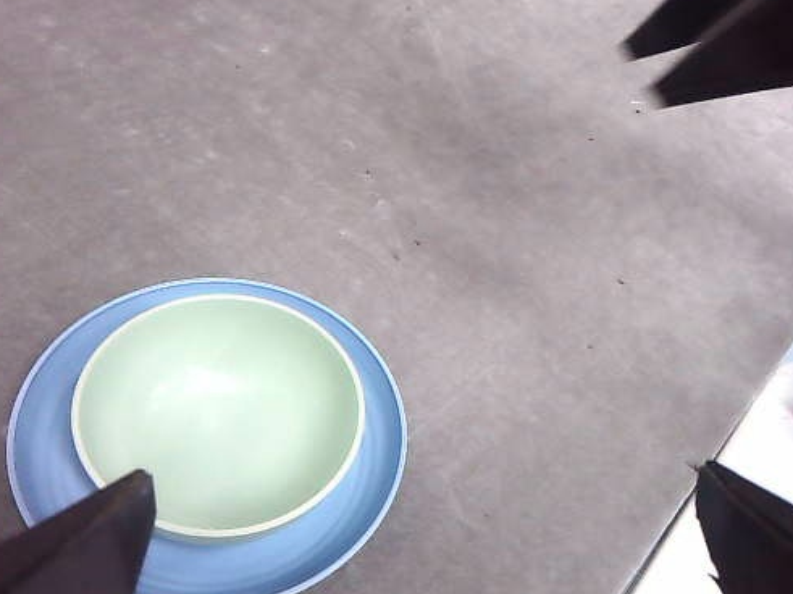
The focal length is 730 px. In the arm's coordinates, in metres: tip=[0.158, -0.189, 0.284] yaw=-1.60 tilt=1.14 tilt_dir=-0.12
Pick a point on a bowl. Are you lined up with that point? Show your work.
Bowl: at (215, 409)
Spot straight below the gripper: below the picture
Error right in the picture ~ -0.075 m
Error up in the picture ~ 0.188 m
Picture right, in the arm's axes = (cos(yaw), sin(yaw)) = (cos(-1.60), sin(-1.60)) = (-0.029, -1.000)
Picture up, in the arm's axes = (-sin(yaw), cos(yaw)) = (1.000, -0.029)
Move = error right * picture right + error up * picture up = -0.075 * (-0.029, -1.000) + 0.188 * (1.000, -0.029) = (0.190, 0.070) m
New position = tip + move = (0.158, -0.189) + (0.190, 0.070) = (0.348, -0.119) m
Distance to move = sqrt(0.190**2 + 0.070**2) = 0.202 m
Lined up (within 0.02 m)? 0.202 >= 0.02, so no
